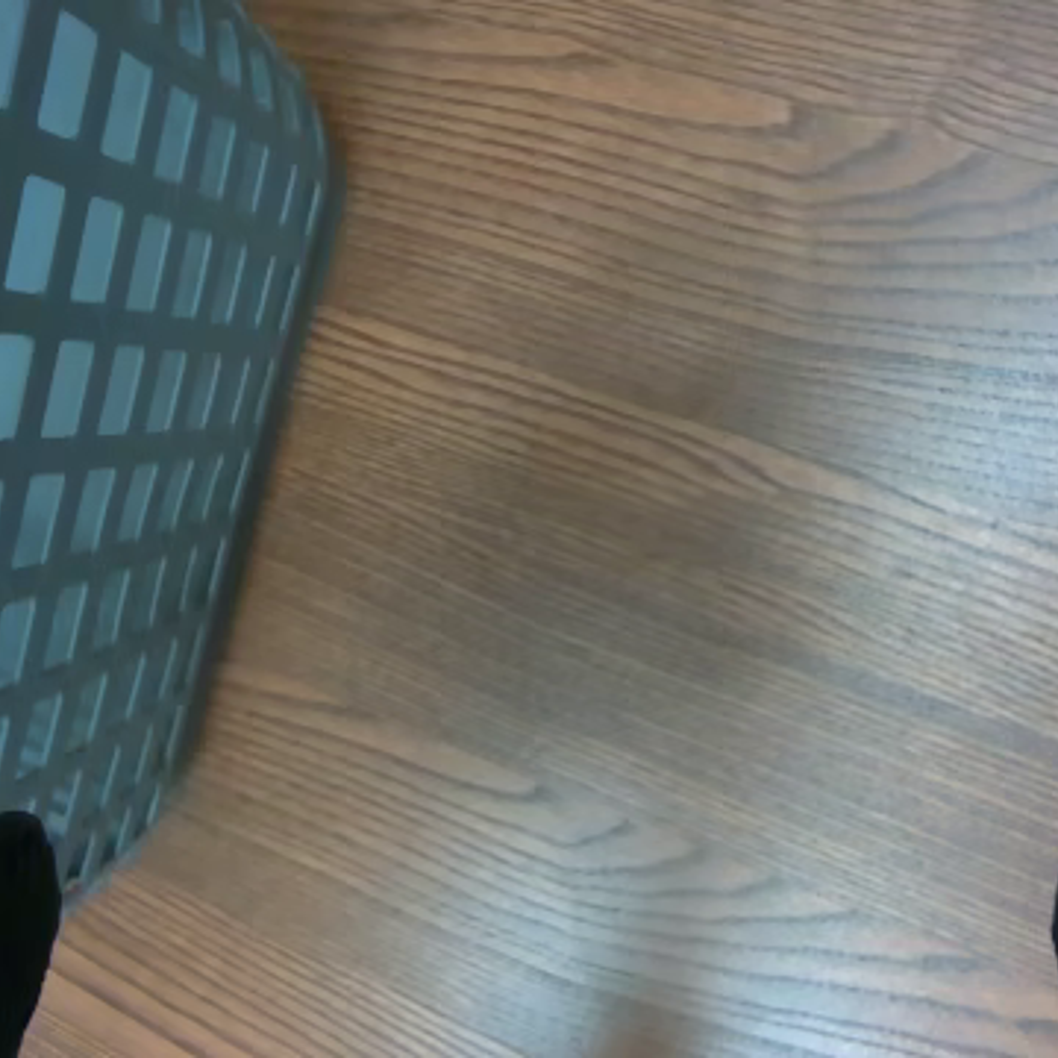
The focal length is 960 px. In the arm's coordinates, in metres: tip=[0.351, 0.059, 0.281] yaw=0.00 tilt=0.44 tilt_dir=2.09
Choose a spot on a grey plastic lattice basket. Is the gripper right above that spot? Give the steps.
Grey plastic lattice basket: at (10, 207)
Going straight down, the gripper lands at: (701, 562)
Offset right in the image ~ -0.138 m
Offset up in the image ~ 0.093 m
Image right, in the arm's axes = (cos(yaw), sin(yaw)) = (cos(0.00), sin(0.00)) = (1.000, 0.000)
Image up, in the arm's axes = (-sin(yaw), cos(yaw)) = (0.000, 1.000)
Move = offset right * image right + offset up * image up = -0.138 * (1.000, 0.000) + 0.093 * (0.000, 1.000) = (-0.138, 0.093) m
Target = tip + move = (0.351, 0.059) + (-0.138, 0.093) = (0.213, 0.152) m
Distance to move = sqrt((-0.138)**2 + 0.093**2) = 0.166 m
Lined up (within 0.02 m)? 0.166 >= 0.02, so no
